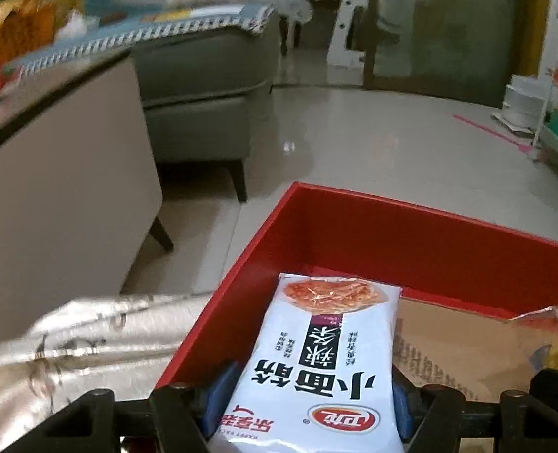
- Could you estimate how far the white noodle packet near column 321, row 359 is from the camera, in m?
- approx. 0.126 meters
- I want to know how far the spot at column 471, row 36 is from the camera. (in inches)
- approx. 52.2 inches
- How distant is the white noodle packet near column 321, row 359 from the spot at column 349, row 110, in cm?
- approx. 128.5 centimeters
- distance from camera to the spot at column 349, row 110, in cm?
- approx. 129.4 centimeters
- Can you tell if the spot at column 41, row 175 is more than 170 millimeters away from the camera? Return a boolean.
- true
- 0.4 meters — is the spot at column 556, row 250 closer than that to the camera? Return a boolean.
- true
